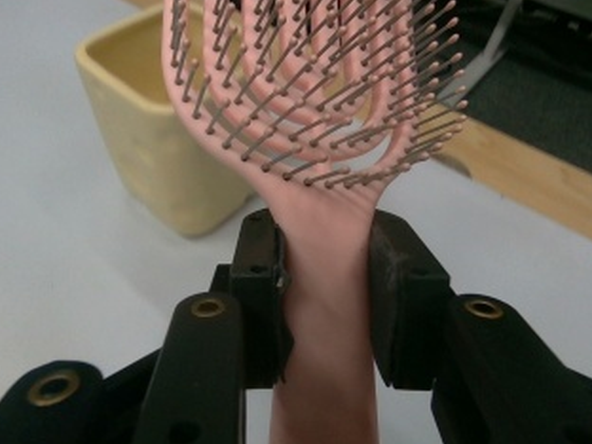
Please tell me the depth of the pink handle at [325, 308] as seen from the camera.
8.9cm.

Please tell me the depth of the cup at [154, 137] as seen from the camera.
19.9cm.

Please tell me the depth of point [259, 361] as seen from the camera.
7.5cm.

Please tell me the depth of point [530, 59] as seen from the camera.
155.9cm.

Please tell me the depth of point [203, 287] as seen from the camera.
25.5cm.

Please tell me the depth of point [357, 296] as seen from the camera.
9.1cm.

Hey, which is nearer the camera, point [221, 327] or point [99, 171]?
Point [221, 327].

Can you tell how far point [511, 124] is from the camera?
133.2cm.

